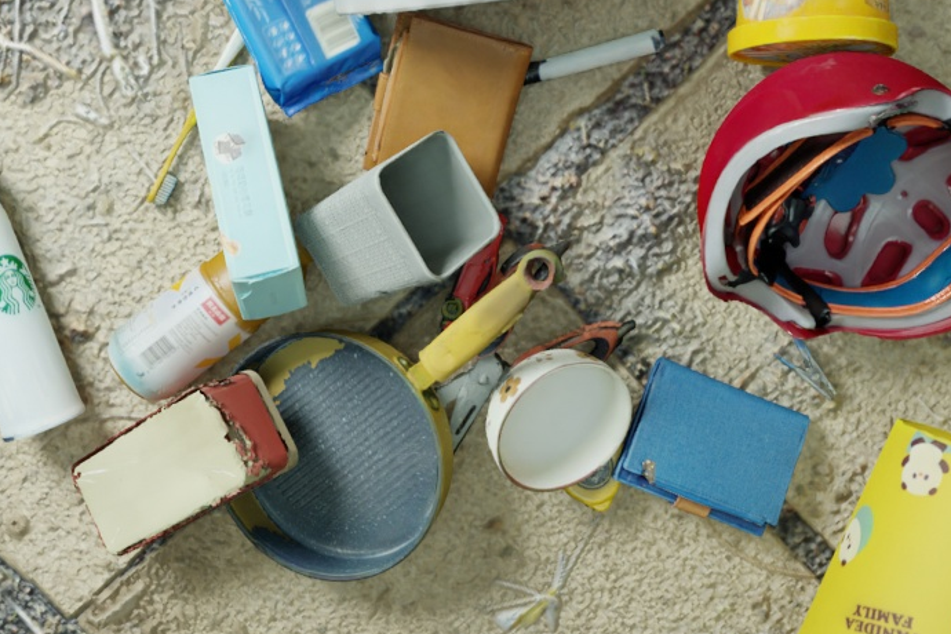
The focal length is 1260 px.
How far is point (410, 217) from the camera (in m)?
0.886
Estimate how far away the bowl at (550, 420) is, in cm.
96.1
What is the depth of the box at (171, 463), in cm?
96.2
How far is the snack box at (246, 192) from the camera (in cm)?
92.4
